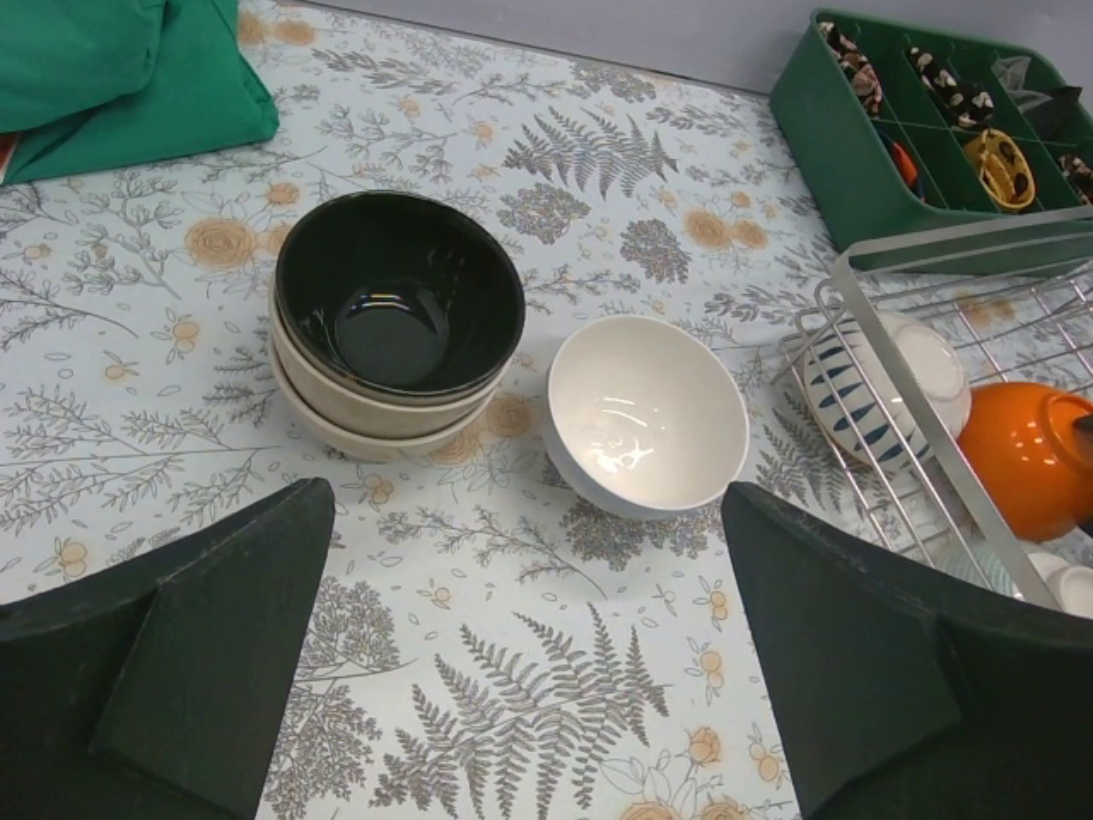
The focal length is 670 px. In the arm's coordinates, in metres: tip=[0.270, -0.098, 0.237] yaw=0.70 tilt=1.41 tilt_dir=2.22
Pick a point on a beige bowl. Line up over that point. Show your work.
Beige bowl: at (359, 414)
Spot straight below the gripper: (395, 661)
Gap right in the image ≈ -0.036 m
Gap up in the image ≈ 0.086 m
Image right, in the arm's axes = (cos(yaw), sin(yaw)) = (cos(0.70), sin(0.70)) = (0.765, 0.644)
Image up, in the arm's axes = (-sin(yaw), cos(yaw)) = (-0.644, 0.765)
Move = gap right × image right + gap up × image up = -0.036 × (0.765, 0.644) + 0.086 × (-0.644, 0.765) = (-0.083, 0.043) m
Goal = tip + move = (0.270, -0.098) + (-0.083, 0.043) = (0.187, -0.055) m
Distance to move = √((-0.083)² + 0.043²) = 0.093 m
Lined up before moving (within 0.02 m)? 0.093 ≥ 0.02, so no
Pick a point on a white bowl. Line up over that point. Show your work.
White bowl: at (646, 426)
Spot straight below the gripper: (395, 661)
Gap right in the image ≈ 0.130 m
Gap up in the image ≈ 0.136 m
Image right, in the arm's axes = (cos(yaw), sin(yaw)) = (cos(0.70), sin(0.70)) = (0.765, 0.644)
Image up, in the arm's axes = (-sin(yaw), cos(yaw)) = (-0.644, 0.765)
Move = gap right × image right + gap up × image up = 0.130 × (0.765, 0.644) + 0.136 × (-0.644, 0.765) = (0.012, 0.188) m
Goal = tip + move = (0.270, -0.098) + (0.012, 0.188) = (0.282, 0.090) m
Distance to move = √(0.012² + 0.188²) = 0.188 m
Lined up before moving (within 0.02 m)? 0.188 ≥ 0.02, so no
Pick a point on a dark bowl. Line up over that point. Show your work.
Dark bowl: at (400, 298)
Spot straight below the gripper: (395, 661)
Gap right in the image ≈ -0.024 m
Gap up in the image ≈ 0.165 m
Image right, in the arm's axes = (cos(yaw), sin(yaw)) = (cos(0.70), sin(0.70)) = (0.765, 0.644)
Image up, in the arm's axes = (-sin(yaw), cos(yaw)) = (-0.644, 0.765)
Move = gap right × image right + gap up × image up = -0.024 × (0.765, 0.644) + 0.165 × (-0.644, 0.765) = (-0.125, 0.111) m
Goal = tip + move = (0.270, -0.098) + (-0.125, 0.111) = (0.145, 0.013) m
Distance to move = √((-0.125)² + 0.111²) = 0.167 m
Lined up before moving (within 0.02 m)? 0.167 ≥ 0.02, so no
